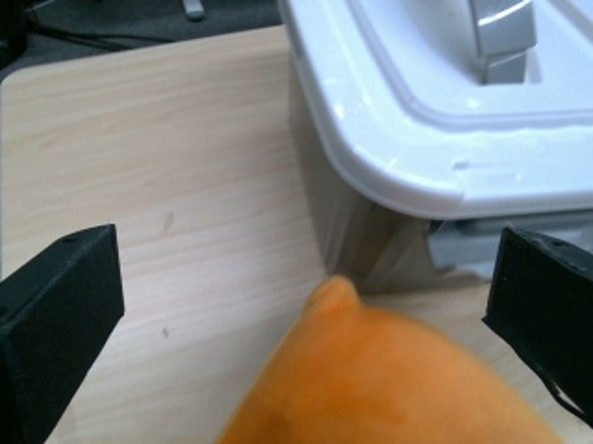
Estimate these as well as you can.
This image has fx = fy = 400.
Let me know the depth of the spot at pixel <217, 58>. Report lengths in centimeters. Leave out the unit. 40.0
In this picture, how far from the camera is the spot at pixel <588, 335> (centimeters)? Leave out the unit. 7.1
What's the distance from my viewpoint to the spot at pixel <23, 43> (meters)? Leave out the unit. 1.395
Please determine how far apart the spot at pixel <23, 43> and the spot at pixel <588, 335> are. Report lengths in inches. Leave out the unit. 71.6
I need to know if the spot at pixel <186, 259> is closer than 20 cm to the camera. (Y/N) N
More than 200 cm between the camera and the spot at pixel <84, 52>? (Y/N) N
